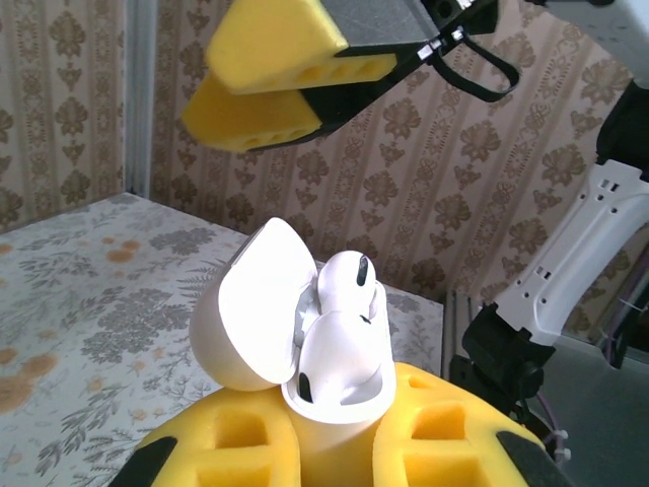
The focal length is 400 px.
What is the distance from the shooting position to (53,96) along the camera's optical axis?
0.666 m

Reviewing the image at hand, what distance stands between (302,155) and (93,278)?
42.2cm

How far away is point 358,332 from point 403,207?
27.75 inches

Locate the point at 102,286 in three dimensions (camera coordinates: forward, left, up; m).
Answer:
(0.561, 0.322, -0.061)

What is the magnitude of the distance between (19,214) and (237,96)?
2.331ft

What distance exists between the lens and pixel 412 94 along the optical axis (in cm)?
68.1

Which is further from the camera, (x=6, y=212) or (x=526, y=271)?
(x=6, y=212)

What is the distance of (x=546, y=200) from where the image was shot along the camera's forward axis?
0.680 m

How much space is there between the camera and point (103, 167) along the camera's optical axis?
2.701 feet

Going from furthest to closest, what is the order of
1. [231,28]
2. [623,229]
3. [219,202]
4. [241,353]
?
[219,202], [623,229], [231,28], [241,353]

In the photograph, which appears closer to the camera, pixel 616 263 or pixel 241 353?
pixel 241 353

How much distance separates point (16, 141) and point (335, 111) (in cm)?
67.7

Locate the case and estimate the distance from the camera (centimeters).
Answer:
(335, 401), 7.2 centimeters

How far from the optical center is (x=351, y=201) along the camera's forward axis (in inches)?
30.85

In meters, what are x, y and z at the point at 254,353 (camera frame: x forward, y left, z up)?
(0.066, 0.012, -0.018)

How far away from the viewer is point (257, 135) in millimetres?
168

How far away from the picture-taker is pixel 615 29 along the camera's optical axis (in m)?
0.271

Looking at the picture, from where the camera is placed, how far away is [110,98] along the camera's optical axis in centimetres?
77.6
